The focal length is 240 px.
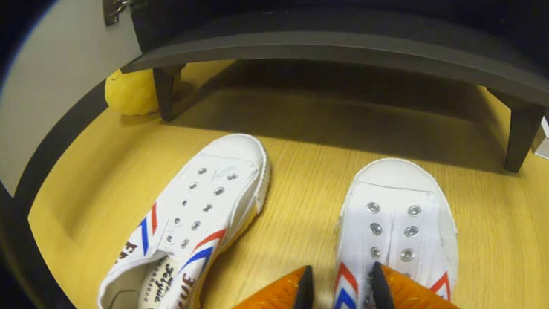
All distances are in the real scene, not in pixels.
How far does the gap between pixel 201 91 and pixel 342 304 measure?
38.2 cm

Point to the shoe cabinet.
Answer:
(348, 39)

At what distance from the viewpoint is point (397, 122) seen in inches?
9.45

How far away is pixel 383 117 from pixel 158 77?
290 mm

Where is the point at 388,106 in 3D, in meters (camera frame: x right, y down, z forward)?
(0.137, -0.070, 0.264)

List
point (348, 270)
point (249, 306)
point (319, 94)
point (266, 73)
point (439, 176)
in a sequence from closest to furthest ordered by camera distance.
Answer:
point (249, 306), point (348, 270), point (439, 176), point (319, 94), point (266, 73)

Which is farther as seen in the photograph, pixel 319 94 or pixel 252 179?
pixel 319 94

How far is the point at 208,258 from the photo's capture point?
14.2cm

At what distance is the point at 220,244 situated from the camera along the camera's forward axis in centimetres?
15.3

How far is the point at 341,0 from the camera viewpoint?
1.072ft

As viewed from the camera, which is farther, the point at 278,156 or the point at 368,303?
the point at 278,156

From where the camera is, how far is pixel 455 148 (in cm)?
19.8

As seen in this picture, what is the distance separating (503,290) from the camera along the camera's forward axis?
3.44 inches

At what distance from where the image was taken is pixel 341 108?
275mm

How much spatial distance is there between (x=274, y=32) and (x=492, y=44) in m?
0.24

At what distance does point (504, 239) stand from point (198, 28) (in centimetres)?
46.8

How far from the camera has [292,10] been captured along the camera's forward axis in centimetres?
29.9

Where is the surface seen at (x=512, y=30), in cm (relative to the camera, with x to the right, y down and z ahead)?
(29.2, -21.1, 15.1)
